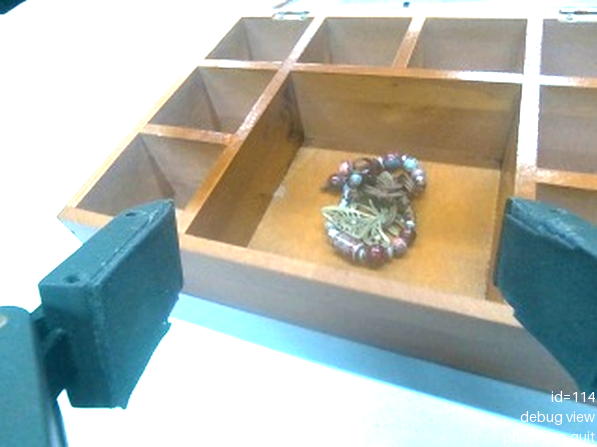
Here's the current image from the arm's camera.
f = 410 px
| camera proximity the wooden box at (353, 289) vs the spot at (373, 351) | the wooden box at (353, 289) |
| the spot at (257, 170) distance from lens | 8.4 in |
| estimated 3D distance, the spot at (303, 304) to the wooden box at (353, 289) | 1.3 in |
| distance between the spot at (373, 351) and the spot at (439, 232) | 2.7 in |
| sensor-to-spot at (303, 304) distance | 6.5 in |
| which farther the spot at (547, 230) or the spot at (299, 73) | the spot at (299, 73) |
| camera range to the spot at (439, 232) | 8.0 in |
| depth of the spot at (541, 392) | 6.0 in |
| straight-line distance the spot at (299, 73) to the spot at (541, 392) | 7.5 in |
